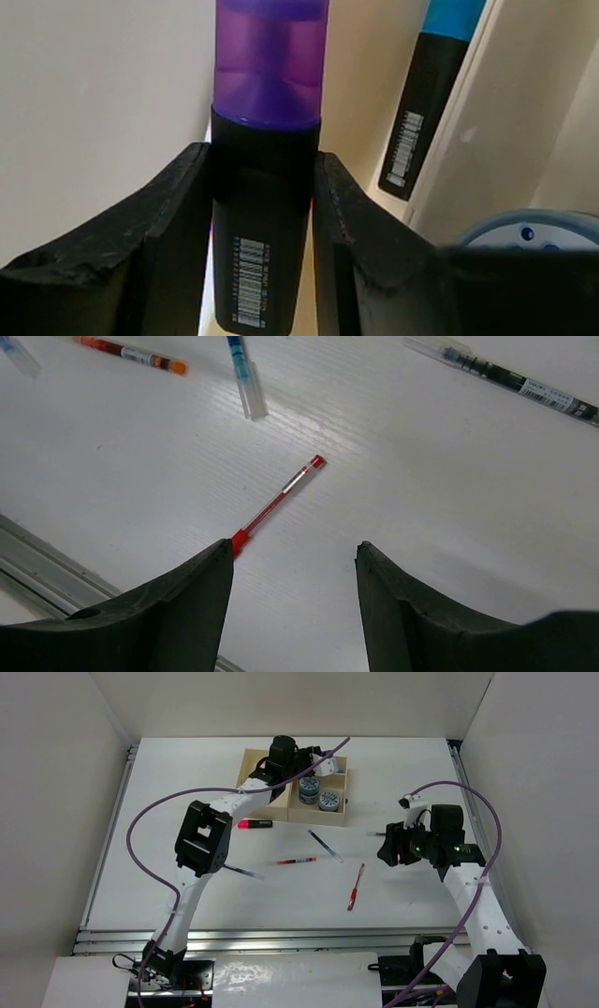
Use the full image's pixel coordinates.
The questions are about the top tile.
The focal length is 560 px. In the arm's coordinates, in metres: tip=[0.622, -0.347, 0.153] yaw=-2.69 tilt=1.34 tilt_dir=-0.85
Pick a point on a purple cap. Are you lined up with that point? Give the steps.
Purple cap: at (269, 119)
Spot straight below the gripper: (491, 211)
Gap right in the picture ≈ 0.022 m (as if seen from straight overhead; perspective puts the point's pixel left of the landing spot)
Gap up in the picture ≈ 0.004 m
Picture right, in the arm's axes = (cos(yaw), sin(yaw)) = (cos(-2.69), sin(-2.69)) = (-0.900, -0.436)
Picture up, in the arm's axes = (-sin(yaw), cos(yaw)) = (0.436, -0.900)
Move = gap right * picture right + gap up * picture up = 0.022 * (-0.900, -0.436) + 0.004 * (0.436, -0.900) = (-0.018, -0.013) m
Goal = tip + move = (0.622, -0.347) + (-0.018, -0.013) = (0.604, -0.360) m
Distance to move = sqrt((-0.018)^2 + (-0.013)^2) = 0.022 m
Lined up (within 0.02 m)? 0.022 >= 0.02, so no
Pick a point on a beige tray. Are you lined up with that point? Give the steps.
Beige tray: at (502, 33)
Spot straight below the gripper: (491, 211)
Gap right in the picture ≈ 0.042 m
Gap up in the picture ≈ 0.044 m
Picture right, in the arm's axes = (cos(yaw), sin(yaw)) = (cos(-2.69), sin(-2.69)) = (-0.900, -0.436)
Picture up, in the arm's axes = (-sin(yaw), cos(yaw)) = (0.436, -0.900)
Move = gap right * picture right + gap up * picture up = 0.042 * (-0.900, -0.436) + 0.044 * (0.436, -0.900) = (-0.019, -0.058) m
Goal = tip + move = (0.622, -0.347) + (-0.019, -0.058) = (0.603, -0.405) m
Distance to move = sqrt((-0.019)^2 + (-0.058)^2) = 0.061 m
Lined up (within 0.02 m)? 0.061 >= 0.02, so no
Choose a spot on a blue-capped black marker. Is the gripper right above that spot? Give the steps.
Blue-capped black marker: at (432, 86)
Spot straight below the gripper: (491, 211)
Gap right in the picture ≈ -0.011 m
Gap up in the picture ≈ 0.053 m
Picture right, in the arm's axes = (cos(yaw), sin(yaw)) = (cos(-2.69), sin(-2.69)) = (-0.900, -0.436)
Picture up, in the arm's axes = (-sin(yaw), cos(yaw)) = (0.436, -0.900)
Move = gap right * picture right + gap up * picture up = -0.011 * (-0.900, -0.436) + 0.053 * (0.436, -0.900) = (0.033, -0.043) m
Goal = tip + move = (0.622, -0.347) + (0.033, -0.043) = (0.655, -0.390) m
Distance to move = sqrt(0.033^2 + (-0.043)^2) = 0.054 m
Lined up (within 0.02 m)? 0.054 >= 0.02, so no
